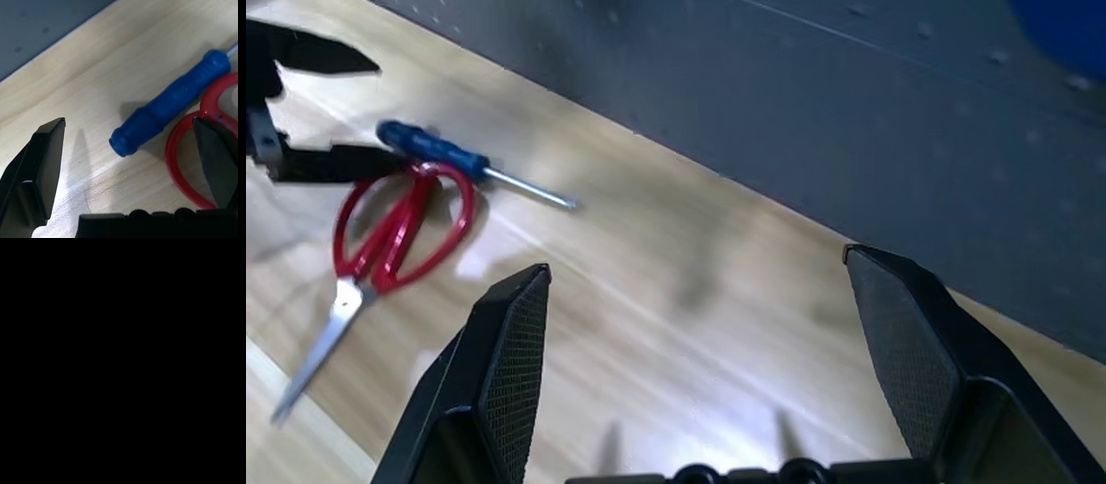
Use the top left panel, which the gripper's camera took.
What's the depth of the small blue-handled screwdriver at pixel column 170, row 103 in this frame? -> The camera is 0.133 m from the small blue-handled screwdriver at pixel column 170, row 103.
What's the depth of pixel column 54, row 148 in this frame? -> The camera is 0.108 m from pixel column 54, row 148.
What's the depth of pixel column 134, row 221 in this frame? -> The camera is 0.061 m from pixel column 134, row 221.
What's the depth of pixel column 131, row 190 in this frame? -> The camera is 0.141 m from pixel column 131, row 190.
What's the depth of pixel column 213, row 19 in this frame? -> The camera is 0.138 m from pixel column 213, row 19.
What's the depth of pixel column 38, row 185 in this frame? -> The camera is 0.081 m from pixel column 38, row 185.
